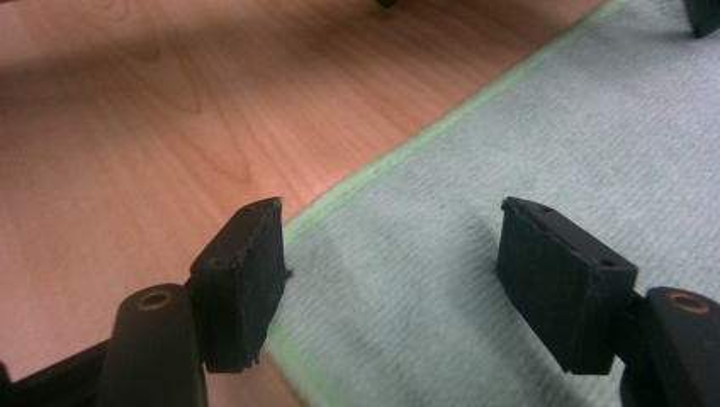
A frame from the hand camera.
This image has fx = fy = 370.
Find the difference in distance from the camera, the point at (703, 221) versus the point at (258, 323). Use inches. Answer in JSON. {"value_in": 1.6}
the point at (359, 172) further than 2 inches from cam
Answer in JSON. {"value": true}
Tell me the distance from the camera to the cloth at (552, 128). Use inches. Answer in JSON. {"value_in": 5.3}
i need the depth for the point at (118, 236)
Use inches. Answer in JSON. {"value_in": 4.5}
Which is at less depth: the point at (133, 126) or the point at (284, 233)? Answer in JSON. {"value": "point at (284, 233)"}
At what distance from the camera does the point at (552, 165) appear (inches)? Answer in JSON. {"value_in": 5.0}
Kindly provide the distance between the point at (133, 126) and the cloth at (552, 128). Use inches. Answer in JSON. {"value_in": 6.1}
